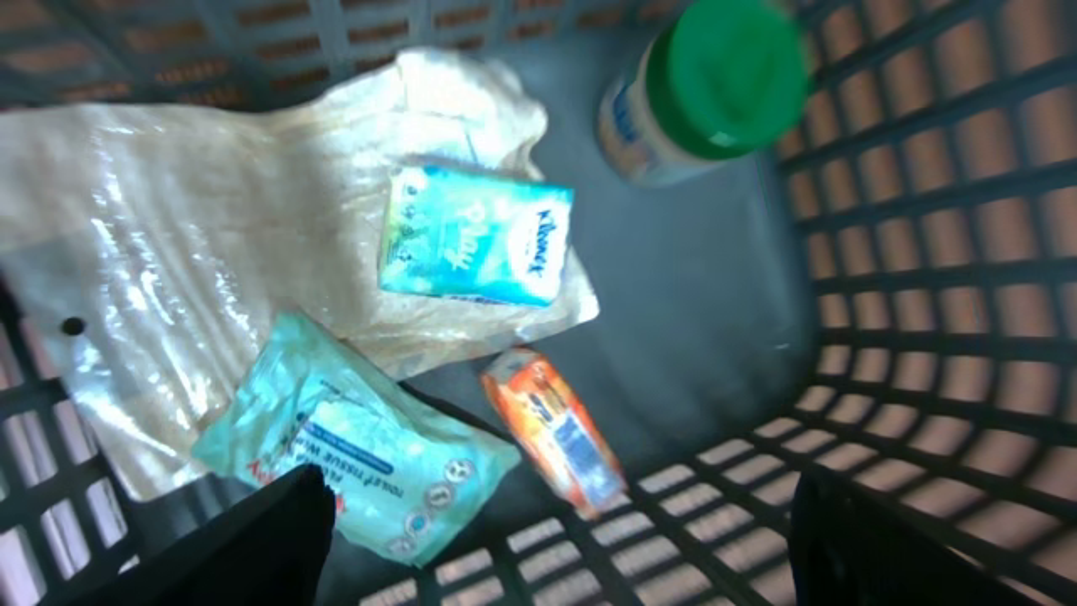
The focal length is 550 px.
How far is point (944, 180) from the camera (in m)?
0.232
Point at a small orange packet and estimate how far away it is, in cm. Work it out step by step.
Position in the image: (535, 403)
Opposite edges: (501, 355), (608, 504)
Size in pixels = √((608 − 501)² + (504 − 355)²) = 183 px
Actual size ≈ 8.2 cm
Distance from the camera = focal length × actual size ÷ size in pixels = 550 × 8.2 ÷ 183 = 24.6 cm
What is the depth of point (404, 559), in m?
0.255
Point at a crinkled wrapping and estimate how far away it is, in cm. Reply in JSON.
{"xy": [192, 212], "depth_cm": 22.0}
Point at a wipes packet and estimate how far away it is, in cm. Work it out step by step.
Position in the image: (413, 465)
Opposite edges: (243, 383), (466, 523)
Size in pixels = √((466 − 243)² + (523 − 383)²) = 263 px
Actual size ≈ 11.9 cm
Distance from the camera = focal length × actual size ÷ size in pixels = 550 × 11.9 ÷ 263 = 24.9 cm
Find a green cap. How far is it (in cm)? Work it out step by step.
Position in the image: (727, 74)
Opposite edges: (647, 79), (806, 79)
Size in pixels = 806 − 647 = 159 px
Actual size ≈ 6.8 cm
Distance from the camera = focal length × actual size ÷ size in pixels = 550 × 6.8 ÷ 159 = 23.5 cm
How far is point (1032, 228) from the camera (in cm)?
20.9
